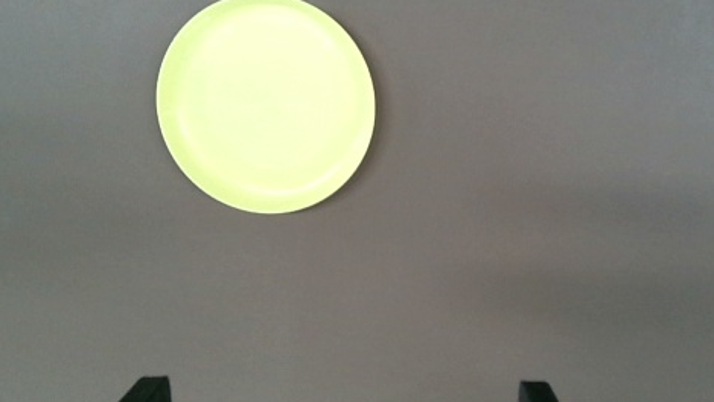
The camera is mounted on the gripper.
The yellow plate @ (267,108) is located 15.0 inches from the end effector's fingertips.
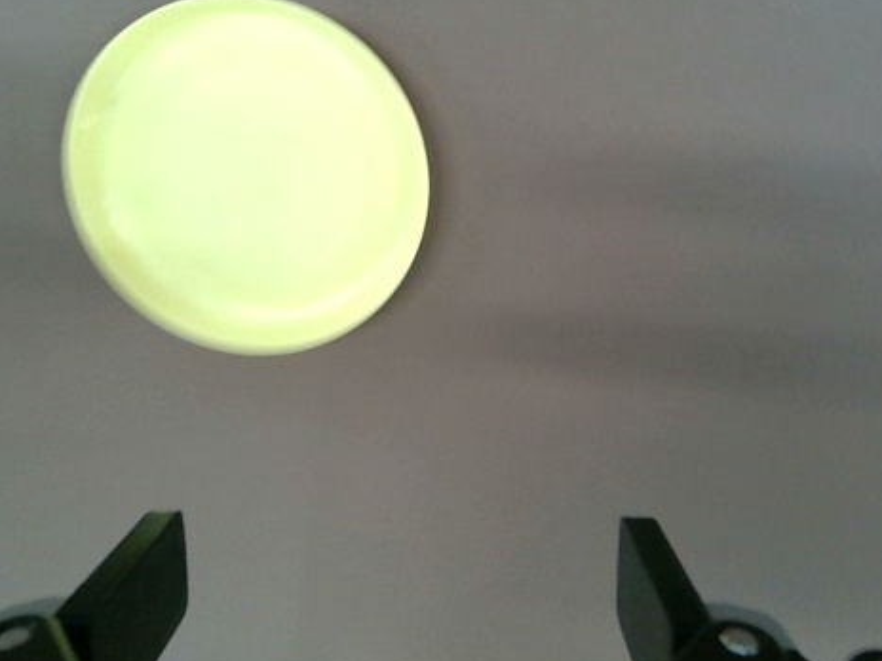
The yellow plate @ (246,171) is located 10.6 inches from the end effector's fingertips.
